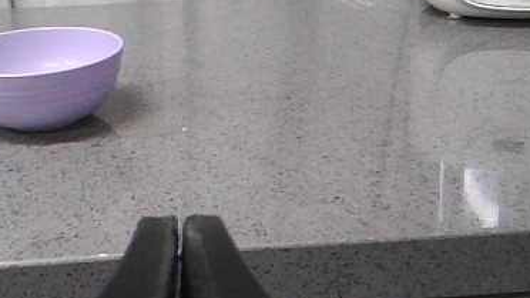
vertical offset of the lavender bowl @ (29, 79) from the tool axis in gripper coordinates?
Down 3.7 in.
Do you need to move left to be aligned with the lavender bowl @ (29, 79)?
Yes.
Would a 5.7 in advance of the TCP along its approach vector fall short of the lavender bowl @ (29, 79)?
Yes.
